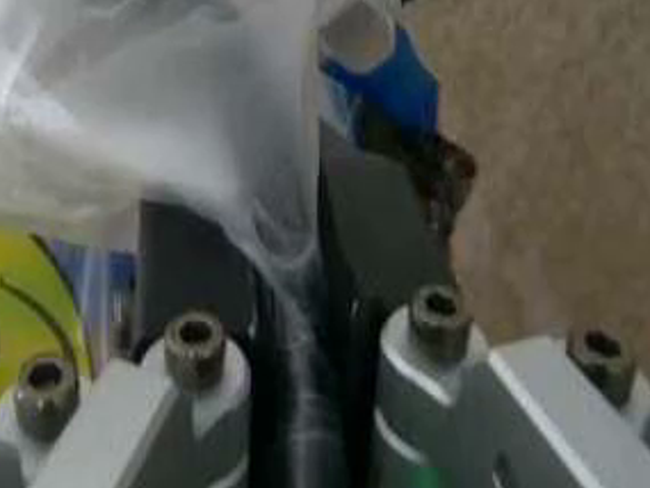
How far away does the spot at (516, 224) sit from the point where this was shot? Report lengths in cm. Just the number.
41.0
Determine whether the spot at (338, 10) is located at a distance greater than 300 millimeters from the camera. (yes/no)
no
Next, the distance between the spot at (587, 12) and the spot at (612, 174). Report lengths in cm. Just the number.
7.2
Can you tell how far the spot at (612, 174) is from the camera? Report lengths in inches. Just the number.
15.4
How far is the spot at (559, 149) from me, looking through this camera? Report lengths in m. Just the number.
0.407
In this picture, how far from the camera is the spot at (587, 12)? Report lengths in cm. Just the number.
41.8
